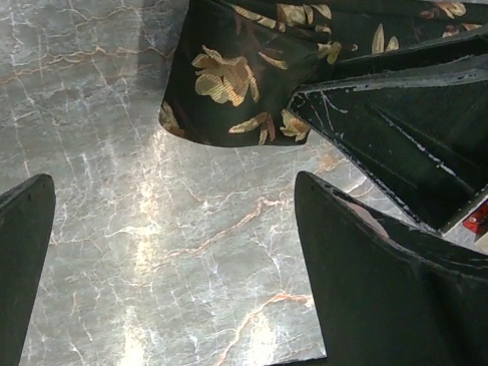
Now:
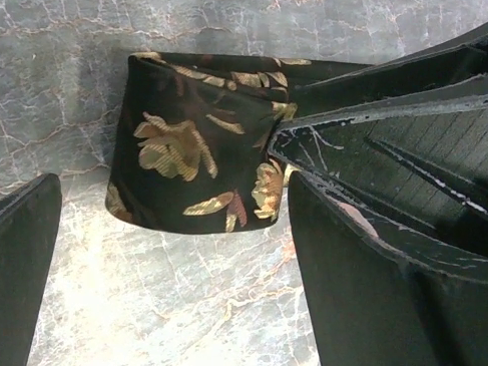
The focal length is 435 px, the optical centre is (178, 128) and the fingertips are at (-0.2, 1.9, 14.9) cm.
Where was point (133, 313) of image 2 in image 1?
[170, 189]
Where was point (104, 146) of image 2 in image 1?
[155, 32]
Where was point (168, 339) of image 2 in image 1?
[200, 220]
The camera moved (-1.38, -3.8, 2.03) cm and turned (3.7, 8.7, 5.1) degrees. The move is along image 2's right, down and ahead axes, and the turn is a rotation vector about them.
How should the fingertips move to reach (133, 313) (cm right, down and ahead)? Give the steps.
Match in image 1: (170, 189)
Lens distortion: small
With the camera's turn undone = (170, 189) rotated by (-3.7, -8.7, -5.1) degrees = (110, 222)
Parallax in y = 222 - 313 = -91 px
Pixels from centre = 222 - 128 = 94 px
Depth = (focal length * move down - pixels from centre * move ahead) / parallax = (435 * (-3.8) - 94 * 2.03) / (-91) = (-1653 - 190.82) / (-91) = -1843.82 / (-91) = 20.3 cm
Right of the camera = (x - centre x) * depth / focal length = (133 - 178) * 20.3 / 435 = -2.1 cm
Down from the camera = (y - centre y) * depth / focal length = (313 - 128) * 20.3 / 435 = 8.6 cm
From the fingertips = (right, down, depth) - fingertips = (-2.1, 8.6, 20.3) - (-0.2, 1.9, 14.9) = (-1.9, 6.7, 5.4) cm
Would the fingertips close on that exact spot? no
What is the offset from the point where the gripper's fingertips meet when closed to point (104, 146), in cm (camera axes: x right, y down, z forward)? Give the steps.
Match in image 1: (155, 32)
Lens distortion: small
With the camera's turn undone = (155, 32) rotated by (-3.7, -8.7, -5.1) degrees = (81, 65)
Parallax in y = 65 - 146 = -81 px
Pixels from centre = 65 - 128 = -63 px
Depth = (focal length * move down - pixels from centre * move ahead) / parallax = (435 * (-3.8) - (-63) * 2.03) / (-81) = (-1653 - (-127.89)) / (-81) = -1525.11 / (-81) = 18.8 cm
Right of the camera = (x - centre x) * depth / focal length = (104 - 178) * 18.8 / 435 = -3.2 cm
Down from the camera = (y - centre y) * depth / focal length = (146 - 128) * 18.8 / 435 = 0.8 cm
From the fingertips = (right, down, depth) - fingertips = (-3.2, 0.8, 18.8) - (-0.2, 1.9, 14.9) = (-3.0, -1.1, 3.9) cm
Would the fingertips close on that exact spot? no
